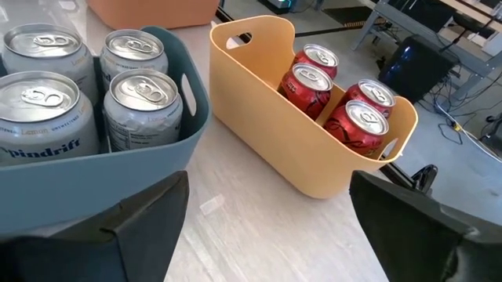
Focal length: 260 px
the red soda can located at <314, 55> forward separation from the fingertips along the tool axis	11 inches.
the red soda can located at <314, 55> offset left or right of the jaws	Right 3 inches.
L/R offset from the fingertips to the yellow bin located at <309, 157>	Right 2 inches.
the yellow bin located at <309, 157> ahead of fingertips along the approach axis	7 inches.
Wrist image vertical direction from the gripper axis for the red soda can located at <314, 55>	Up.
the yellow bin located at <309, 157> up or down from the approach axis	Down.
